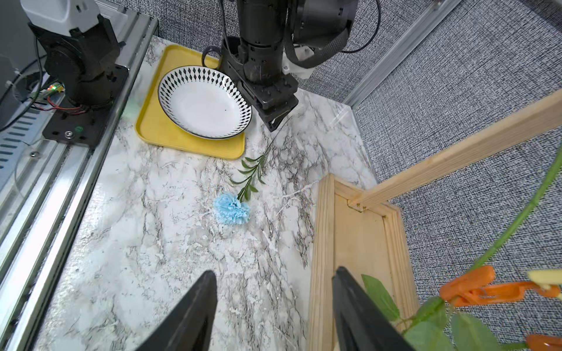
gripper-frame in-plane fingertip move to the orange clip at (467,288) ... right by 7 inches / down by 3 inches
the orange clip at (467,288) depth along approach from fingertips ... 2 inches
